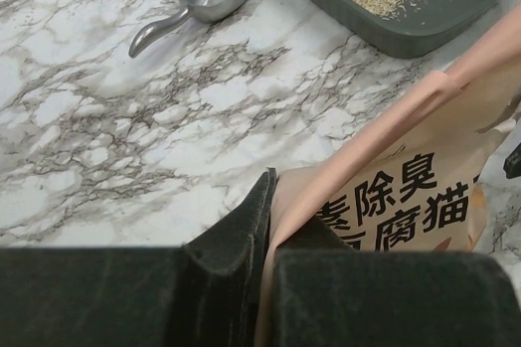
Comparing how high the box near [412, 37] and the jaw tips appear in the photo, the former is higher.
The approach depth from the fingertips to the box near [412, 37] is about 10.3 inches.
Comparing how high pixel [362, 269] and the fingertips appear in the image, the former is lower.
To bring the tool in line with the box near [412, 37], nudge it right.
